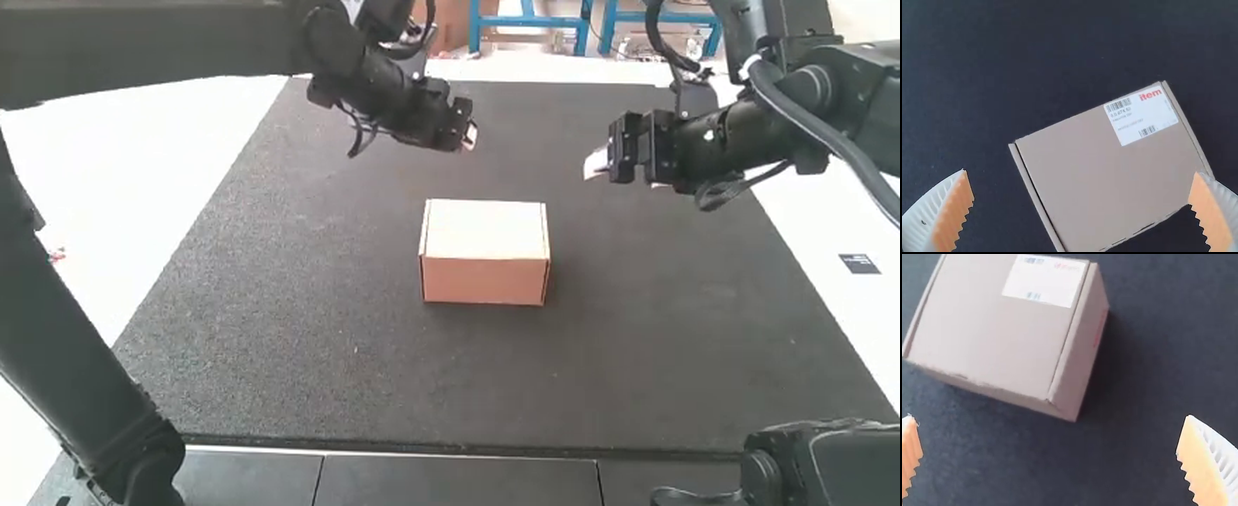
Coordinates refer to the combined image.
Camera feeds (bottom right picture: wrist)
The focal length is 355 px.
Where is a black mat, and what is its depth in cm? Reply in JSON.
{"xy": [1155, 308], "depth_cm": 37.0}
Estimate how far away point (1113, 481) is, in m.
0.327
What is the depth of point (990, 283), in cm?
32.7
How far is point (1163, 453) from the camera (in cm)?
32.1
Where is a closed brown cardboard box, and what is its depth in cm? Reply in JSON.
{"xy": [996, 334], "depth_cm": 30.8}
